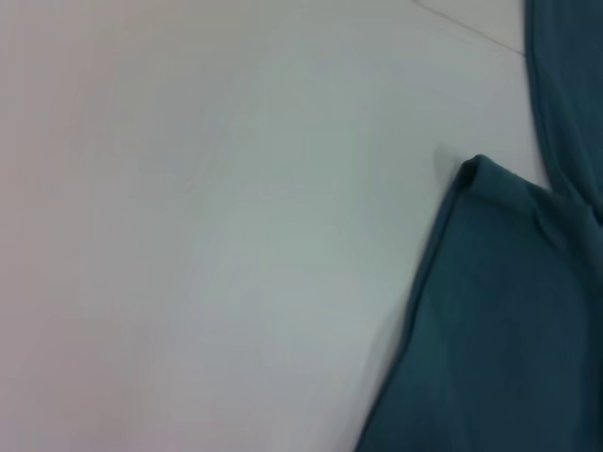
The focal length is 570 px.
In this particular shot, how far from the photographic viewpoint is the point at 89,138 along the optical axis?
0.695 feet

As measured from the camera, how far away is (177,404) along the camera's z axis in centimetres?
18.3

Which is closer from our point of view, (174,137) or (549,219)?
(174,137)

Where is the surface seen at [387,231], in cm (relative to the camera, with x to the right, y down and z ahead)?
(4.0, 0.1, 24.6)

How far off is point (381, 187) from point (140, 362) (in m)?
0.128

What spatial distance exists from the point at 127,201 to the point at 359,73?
0.444 ft

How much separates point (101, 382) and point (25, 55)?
0.126m

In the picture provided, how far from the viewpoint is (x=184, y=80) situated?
0.240 metres

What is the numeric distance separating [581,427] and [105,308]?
195 mm

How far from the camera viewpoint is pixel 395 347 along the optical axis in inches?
8.75

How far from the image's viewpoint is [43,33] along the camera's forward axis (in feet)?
0.735

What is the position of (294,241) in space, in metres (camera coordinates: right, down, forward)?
(0.000, 0.005, 0.226)

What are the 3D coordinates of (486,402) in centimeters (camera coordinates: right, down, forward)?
(7.4, 6.7, 22.6)

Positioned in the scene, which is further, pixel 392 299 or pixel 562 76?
pixel 562 76

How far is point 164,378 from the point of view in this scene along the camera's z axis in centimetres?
18.5

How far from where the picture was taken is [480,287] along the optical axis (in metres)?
0.249

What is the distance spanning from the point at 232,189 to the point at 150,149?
0.113 ft

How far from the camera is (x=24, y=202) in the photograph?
193 millimetres

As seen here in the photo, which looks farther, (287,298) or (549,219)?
(549,219)

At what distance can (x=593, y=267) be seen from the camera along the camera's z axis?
0.272 meters

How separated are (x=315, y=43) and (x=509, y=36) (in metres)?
0.136

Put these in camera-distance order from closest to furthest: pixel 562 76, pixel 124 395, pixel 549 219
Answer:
1. pixel 124 395
2. pixel 549 219
3. pixel 562 76

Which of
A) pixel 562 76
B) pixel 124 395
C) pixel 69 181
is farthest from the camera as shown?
pixel 562 76
